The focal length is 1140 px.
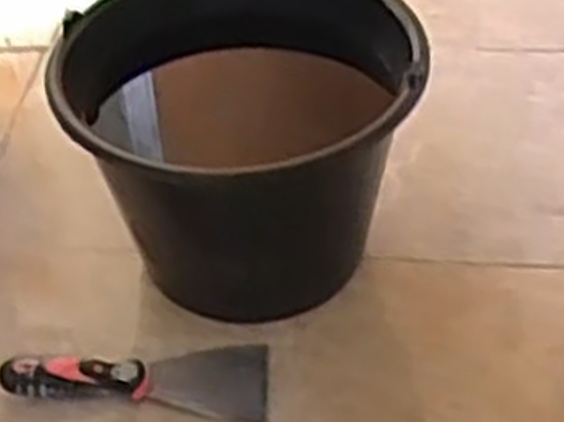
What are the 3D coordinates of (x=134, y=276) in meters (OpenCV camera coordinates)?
(-0.119, 0.052, 0.922)

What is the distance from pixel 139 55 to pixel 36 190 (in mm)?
173

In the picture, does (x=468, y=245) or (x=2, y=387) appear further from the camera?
(x=468, y=245)

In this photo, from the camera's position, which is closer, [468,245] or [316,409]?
[316,409]

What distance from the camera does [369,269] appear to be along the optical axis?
0.917 m

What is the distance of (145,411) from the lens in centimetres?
82.6

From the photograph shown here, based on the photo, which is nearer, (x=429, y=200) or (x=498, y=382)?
(x=498, y=382)

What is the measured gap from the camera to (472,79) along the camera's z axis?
1076mm

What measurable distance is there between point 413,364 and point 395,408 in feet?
0.138

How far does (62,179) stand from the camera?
3.415 ft

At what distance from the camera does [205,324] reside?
34.96 inches

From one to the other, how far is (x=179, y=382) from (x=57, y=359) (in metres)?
0.090

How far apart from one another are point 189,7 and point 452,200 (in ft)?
0.898

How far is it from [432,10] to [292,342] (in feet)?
1.478

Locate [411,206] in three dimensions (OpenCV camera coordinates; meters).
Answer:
(0.109, -0.004, 0.970)

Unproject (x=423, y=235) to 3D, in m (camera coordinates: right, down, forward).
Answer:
(0.115, 0.020, 0.944)

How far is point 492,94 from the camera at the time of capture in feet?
3.470

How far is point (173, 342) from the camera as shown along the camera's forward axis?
87.4cm

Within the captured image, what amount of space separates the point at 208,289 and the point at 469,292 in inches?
8.01

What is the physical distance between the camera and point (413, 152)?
100.4cm

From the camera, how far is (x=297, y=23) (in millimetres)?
919
